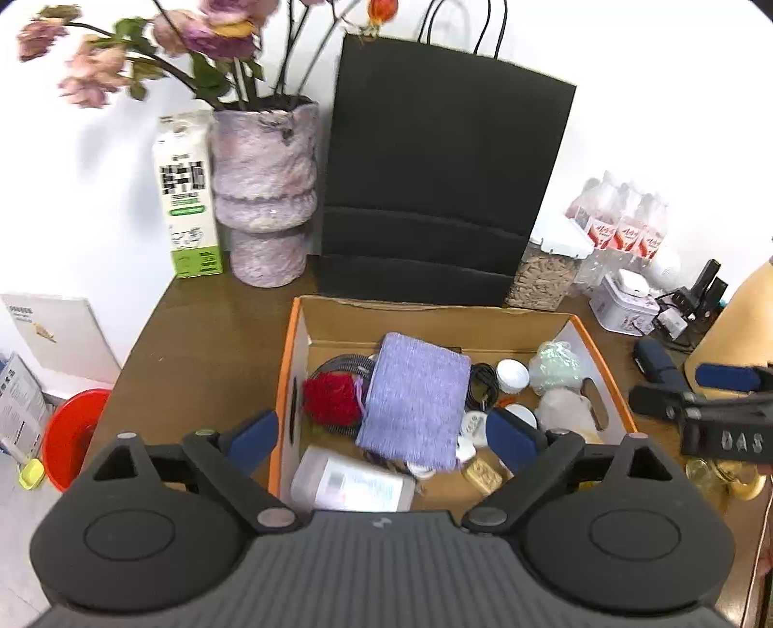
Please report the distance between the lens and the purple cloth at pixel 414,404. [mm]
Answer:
Maybe 330 mm.
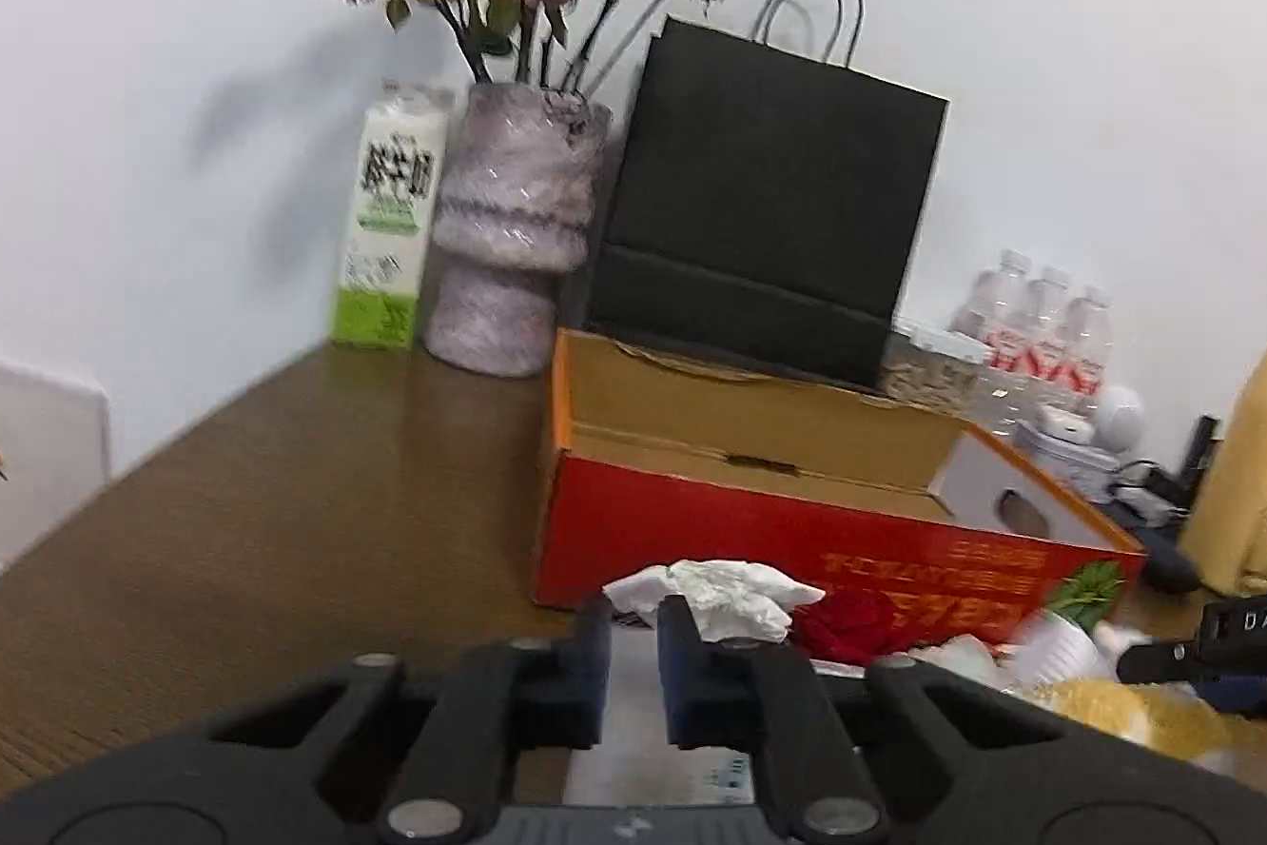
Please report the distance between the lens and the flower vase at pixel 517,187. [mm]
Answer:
Maybe 523 mm.
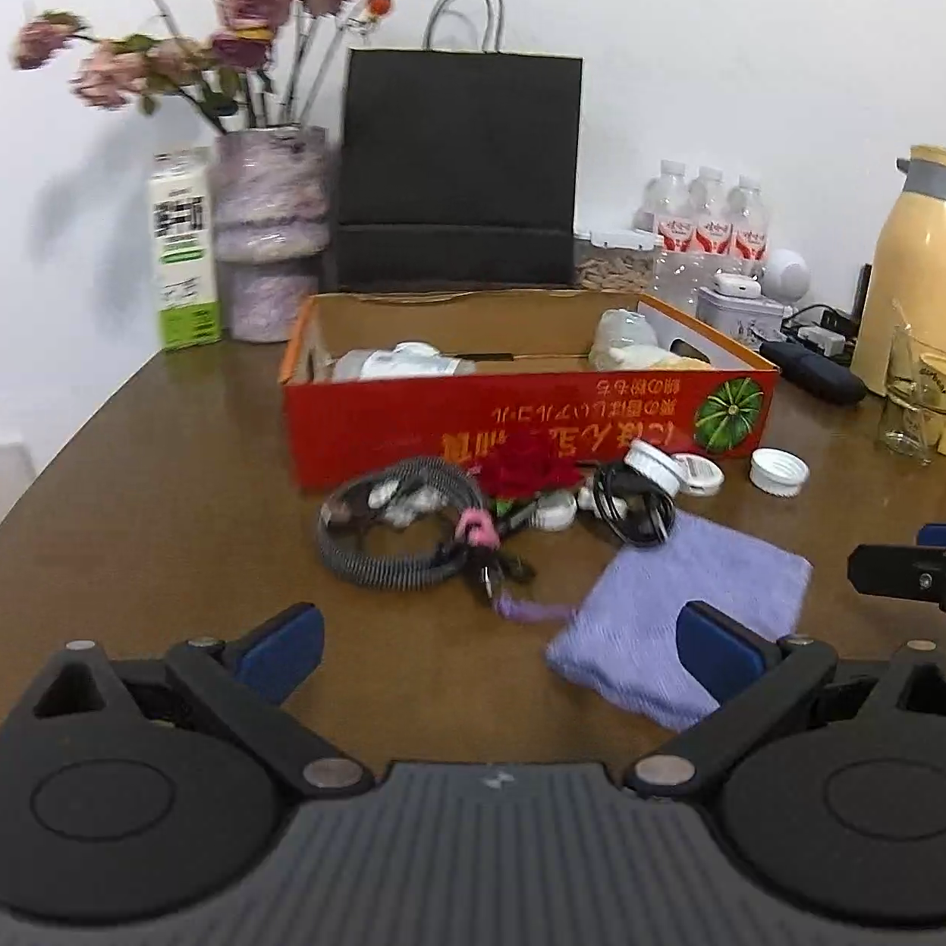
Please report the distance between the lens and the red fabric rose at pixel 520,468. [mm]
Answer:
Maybe 299 mm.
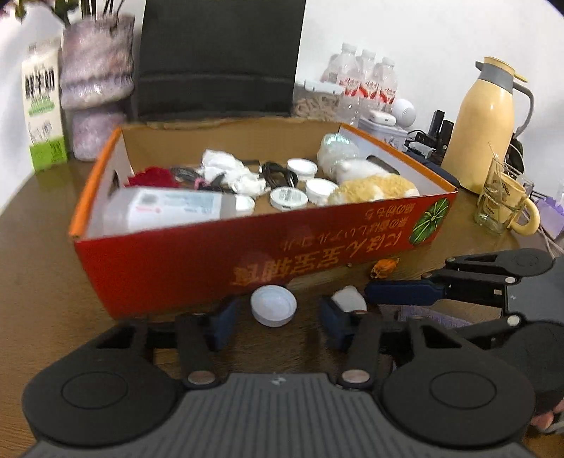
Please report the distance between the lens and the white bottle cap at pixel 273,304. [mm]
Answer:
Maybe 168 mm.
